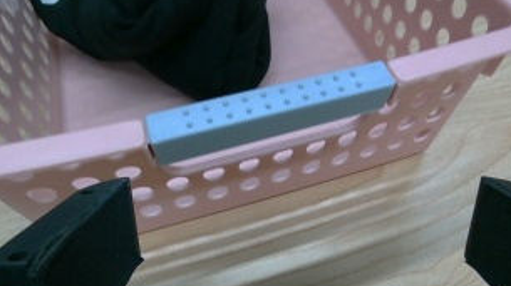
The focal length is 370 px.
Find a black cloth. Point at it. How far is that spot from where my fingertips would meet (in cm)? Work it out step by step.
Where the fingertips would meet: at (304, 214), depth ≈ 11.4 cm
Black cloth: at (193, 34), depth ≈ 18.2 cm
Ahead = object depth - fingertip depth = 18.2 - 11.4 = 6.8 cm
Right of the fingertips ≈ -5.0 cm
Down from the fingertips ≈ -8.6 cm
Straight-line distance = sqrt(ahead^2 + right^2 + down^2) = sqrt(6.8^2 + (-5.0)^2 + (-8.6)^2) = 12.0 cm
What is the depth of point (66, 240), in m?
0.07
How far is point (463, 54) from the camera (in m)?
0.12
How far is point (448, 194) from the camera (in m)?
0.19
